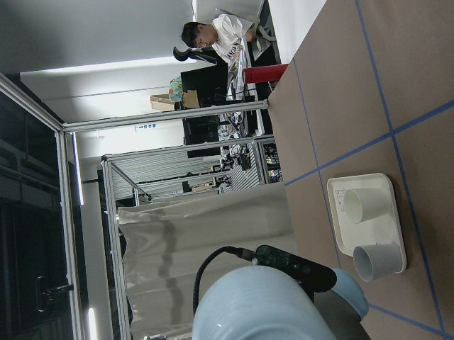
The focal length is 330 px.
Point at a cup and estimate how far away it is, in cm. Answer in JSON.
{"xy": [376, 261], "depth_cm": 68.0}
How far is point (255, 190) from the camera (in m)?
1.998
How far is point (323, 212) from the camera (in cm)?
108.9
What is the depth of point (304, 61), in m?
1.052
